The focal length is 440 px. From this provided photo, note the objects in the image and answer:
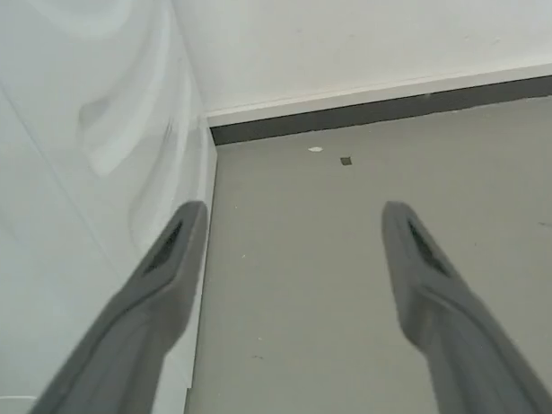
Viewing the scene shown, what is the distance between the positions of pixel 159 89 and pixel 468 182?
458mm

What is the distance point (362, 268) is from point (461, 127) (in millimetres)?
346

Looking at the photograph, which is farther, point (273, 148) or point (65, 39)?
point (273, 148)

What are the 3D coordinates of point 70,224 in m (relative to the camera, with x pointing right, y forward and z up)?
(-0.131, 0.283, -0.011)

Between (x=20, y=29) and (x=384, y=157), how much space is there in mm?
573

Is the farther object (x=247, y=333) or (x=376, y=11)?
(x=376, y=11)

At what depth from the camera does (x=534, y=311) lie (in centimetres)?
49.2

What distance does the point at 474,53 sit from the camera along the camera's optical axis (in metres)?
0.710

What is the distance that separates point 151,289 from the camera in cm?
8.2

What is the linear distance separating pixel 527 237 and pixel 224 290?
1.315 feet

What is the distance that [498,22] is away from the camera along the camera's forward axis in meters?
0.677

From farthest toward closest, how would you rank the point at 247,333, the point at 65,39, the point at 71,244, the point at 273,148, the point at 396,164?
the point at 273,148 > the point at 396,164 > the point at 247,333 > the point at 65,39 > the point at 71,244

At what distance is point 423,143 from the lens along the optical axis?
736 mm

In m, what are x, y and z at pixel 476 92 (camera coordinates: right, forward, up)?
(0.348, 0.750, 0.200)

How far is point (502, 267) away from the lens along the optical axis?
1.773 feet

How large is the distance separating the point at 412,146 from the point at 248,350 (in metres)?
0.432

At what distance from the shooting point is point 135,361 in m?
0.070

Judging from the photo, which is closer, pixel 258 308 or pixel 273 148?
pixel 258 308

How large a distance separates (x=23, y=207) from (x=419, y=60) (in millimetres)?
651

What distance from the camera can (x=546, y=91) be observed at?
75.2 cm

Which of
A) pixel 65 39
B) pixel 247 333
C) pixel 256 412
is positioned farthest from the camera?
pixel 247 333

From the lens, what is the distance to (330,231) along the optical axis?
630 millimetres

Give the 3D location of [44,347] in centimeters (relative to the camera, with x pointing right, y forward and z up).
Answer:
(-16.2, 31.3, -9.8)
